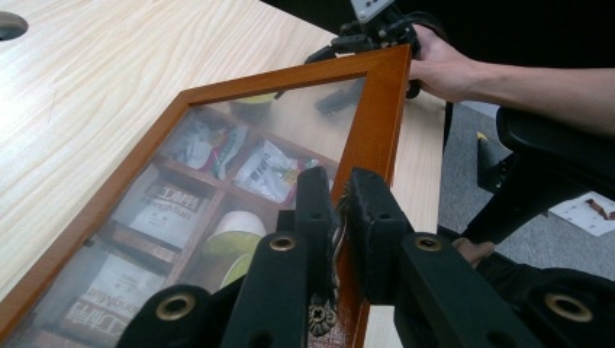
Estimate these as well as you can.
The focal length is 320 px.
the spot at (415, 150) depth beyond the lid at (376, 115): 22.8 centimeters
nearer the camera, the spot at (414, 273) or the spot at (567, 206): the spot at (414, 273)
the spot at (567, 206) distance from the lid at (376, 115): 169.3 centimeters
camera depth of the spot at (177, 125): 27.2 centimeters
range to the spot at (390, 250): 7.9 centimeters
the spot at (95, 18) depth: 37.2 centimeters
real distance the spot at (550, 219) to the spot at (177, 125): 172.3 centimeters
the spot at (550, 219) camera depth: 144.6 centimeters
